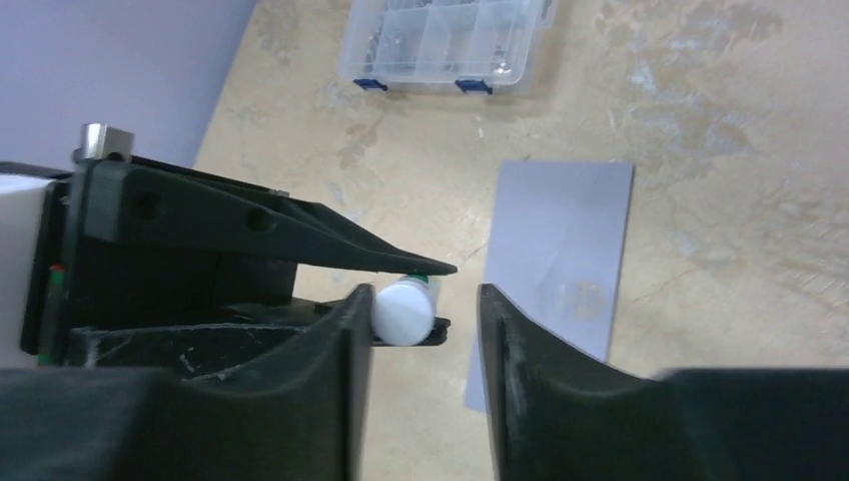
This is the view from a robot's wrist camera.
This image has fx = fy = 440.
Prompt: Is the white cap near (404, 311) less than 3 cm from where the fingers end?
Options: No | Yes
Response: Yes

